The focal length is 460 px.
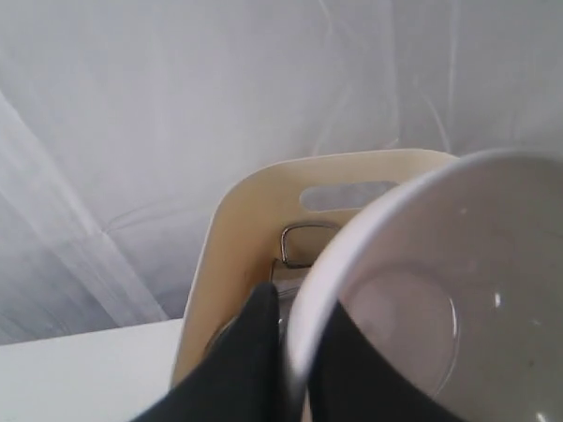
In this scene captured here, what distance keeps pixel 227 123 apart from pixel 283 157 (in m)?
0.057

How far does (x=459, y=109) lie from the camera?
0.366m

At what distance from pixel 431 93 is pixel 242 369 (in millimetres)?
329

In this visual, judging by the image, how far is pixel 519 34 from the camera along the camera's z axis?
0.325m

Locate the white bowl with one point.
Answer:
[437,309]

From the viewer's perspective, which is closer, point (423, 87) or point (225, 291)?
point (225, 291)

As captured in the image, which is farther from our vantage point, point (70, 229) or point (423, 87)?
point (70, 229)

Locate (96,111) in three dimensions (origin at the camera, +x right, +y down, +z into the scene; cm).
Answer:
(-14.0, -7.6, 35.2)

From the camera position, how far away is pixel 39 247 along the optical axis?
17.87 inches

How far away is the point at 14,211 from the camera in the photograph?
1.375 ft

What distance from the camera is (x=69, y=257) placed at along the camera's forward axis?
1.529 feet

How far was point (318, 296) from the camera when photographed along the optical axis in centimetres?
8.9

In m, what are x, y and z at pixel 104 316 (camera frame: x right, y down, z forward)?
(-0.204, 0.122, 0.543)

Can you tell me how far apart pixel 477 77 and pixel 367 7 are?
106 millimetres

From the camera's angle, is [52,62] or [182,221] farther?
[182,221]

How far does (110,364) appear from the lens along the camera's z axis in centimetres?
40.2

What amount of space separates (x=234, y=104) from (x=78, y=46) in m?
0.113

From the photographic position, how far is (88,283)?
1.634ft
